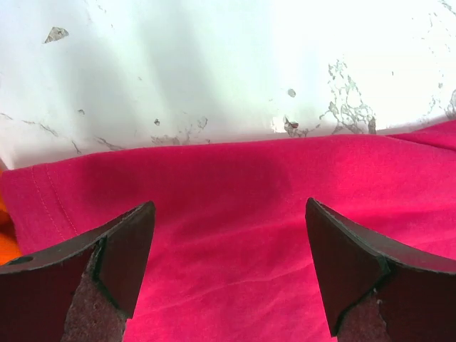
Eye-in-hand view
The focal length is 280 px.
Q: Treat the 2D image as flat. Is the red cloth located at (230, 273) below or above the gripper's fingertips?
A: below
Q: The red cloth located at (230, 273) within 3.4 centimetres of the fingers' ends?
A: no
